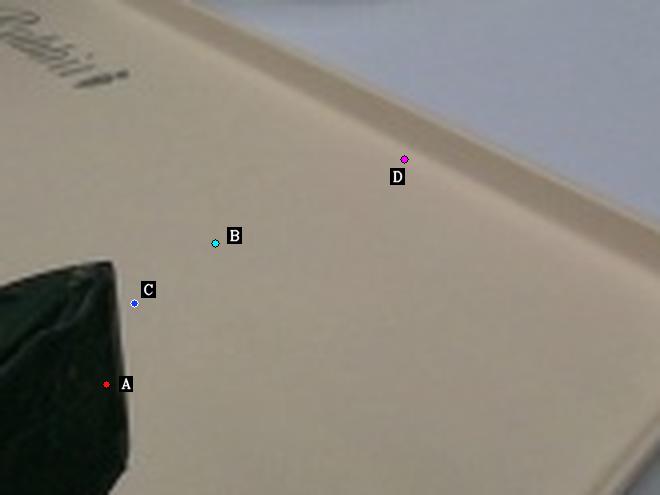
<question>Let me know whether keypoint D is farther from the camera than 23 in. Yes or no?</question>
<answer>No.</answer>
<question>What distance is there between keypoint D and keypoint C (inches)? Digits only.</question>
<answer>3.8</answer>
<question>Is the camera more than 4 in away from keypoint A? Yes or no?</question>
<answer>No.</answer>
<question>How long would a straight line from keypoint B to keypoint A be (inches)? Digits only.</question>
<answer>7.3</answer>
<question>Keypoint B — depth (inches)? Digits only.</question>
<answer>10.7</answer>
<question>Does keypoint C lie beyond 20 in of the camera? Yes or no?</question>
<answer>No.</answer>
